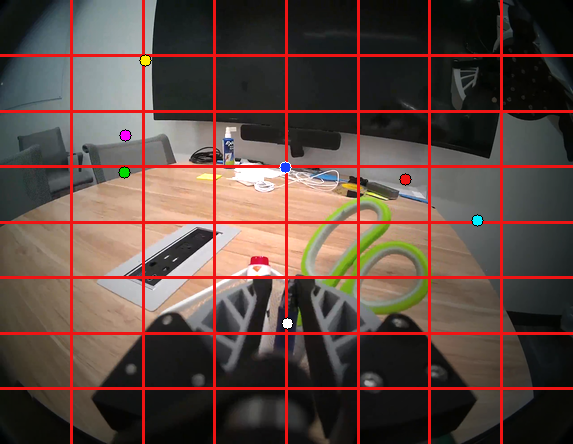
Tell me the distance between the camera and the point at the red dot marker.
101.4 cm, roughly.
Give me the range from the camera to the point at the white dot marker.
That's 10.9 cm.
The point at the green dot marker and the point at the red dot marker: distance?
Around 126.2 cm, point to point.
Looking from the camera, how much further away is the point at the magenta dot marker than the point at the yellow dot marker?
It's 25.3 cm farther away.
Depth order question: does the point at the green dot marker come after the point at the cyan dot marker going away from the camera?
nope
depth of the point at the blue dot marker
The point at the blue dot marker sits about 113.8 cm away.
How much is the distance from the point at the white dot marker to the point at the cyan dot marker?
130.3 cm or so.
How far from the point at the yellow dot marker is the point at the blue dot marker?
About 112.4 cm, straight-line.
